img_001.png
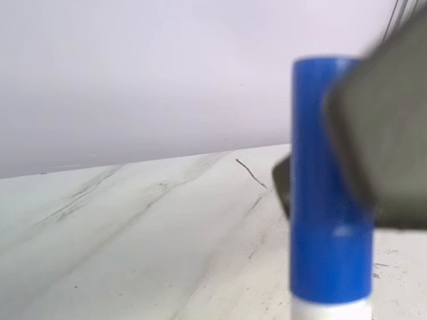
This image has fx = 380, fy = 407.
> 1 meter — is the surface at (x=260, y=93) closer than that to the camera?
Yes
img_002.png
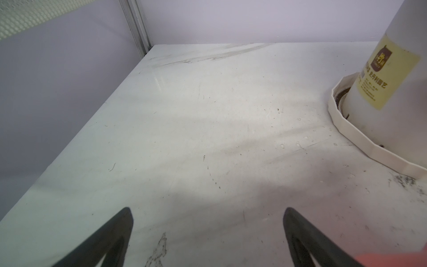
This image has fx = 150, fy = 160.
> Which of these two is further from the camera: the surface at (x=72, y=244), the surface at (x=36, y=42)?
surface at (x=36, y=42)
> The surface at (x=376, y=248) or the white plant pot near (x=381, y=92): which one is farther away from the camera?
white plant pot near (x=381, y=92)
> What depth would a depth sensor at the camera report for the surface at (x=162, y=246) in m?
0.132
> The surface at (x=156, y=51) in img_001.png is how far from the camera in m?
0.478
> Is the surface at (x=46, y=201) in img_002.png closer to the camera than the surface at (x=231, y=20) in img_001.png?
Yes
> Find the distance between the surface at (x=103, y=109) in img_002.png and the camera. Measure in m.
0.268
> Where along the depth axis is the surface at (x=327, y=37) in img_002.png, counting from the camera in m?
0.345
